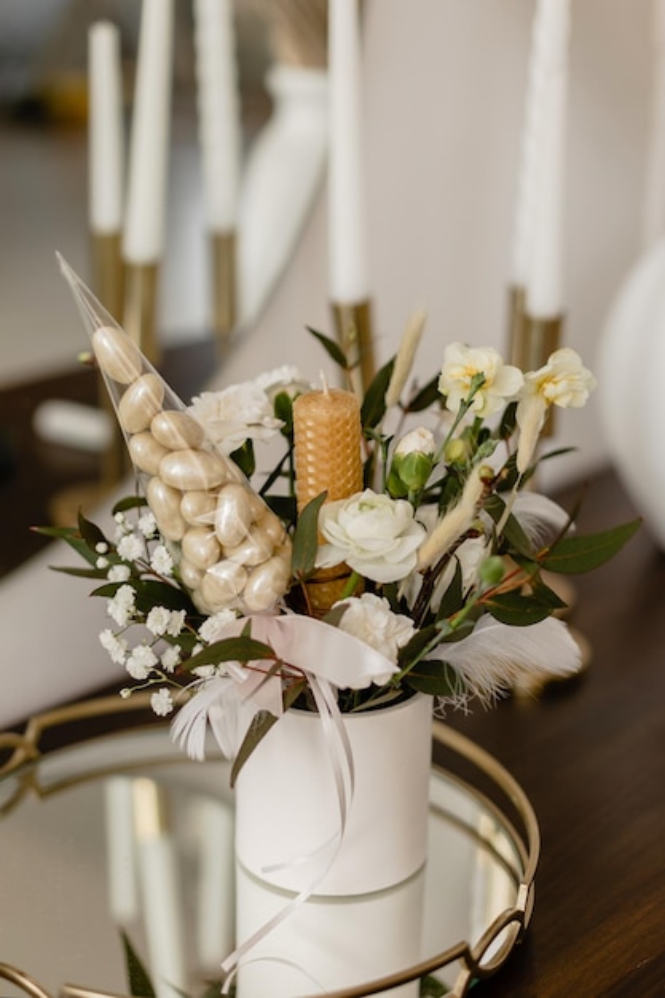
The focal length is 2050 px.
Operator: Judging by depth only, is the white taper candle located at (x=104, y=129) nearer to the viewer than the floral arrangement?
a. No b. Yes
Robot: a. No
Operator: Could you work out the distance between the white cylindrical vase located at (x=313, y=810) and the floral arrangement located at (x=334, y=538)?
a. 16 centimetres b. 116 centimetres c. 60 centimetres d. 31 centimetres
Robot: a. 16 centimetres
Operator: Which is closer to the camera if you compare the gold candlestick holder located at (x=114, y=303) and the white cylindrical vase?
a. the gold candlestick holder b. the white cylindrical vase
Robot: b. the white cylindrical vase
Operator: From the camera, how far is the beeswax candle located at (x=327, y=469)?
a. 112 centimetres b. 240 centimetres c. 164 centimetres d. 352 centimetres
Robot: a. 112 centimetres
Operator: Let me check the distance from the gold candlestick holder located at (x=114, y=303) to the beeswax candle located at (x=327, y=469).
a. 30 centimetres b. 15 centimetres c. 61 centimetres d. 7 centimetres
Robot: a. 30 centimetres
Operator: Is the separation between point (x=238, y=58) and the camera under 180 centimetres?
a. No b. Yes
Robot: b. Yes
Operator: What's the depth of point (x=157, y=26) in this frame?
a. 132 centimetres b. 65 centimetres
Robot: a. 132 centimetres
Operator: Depth of point (x=417, y=243) from the viewer?
a. 161 centimetres b. 243 centimetres
Robot: a. 161 centimetres
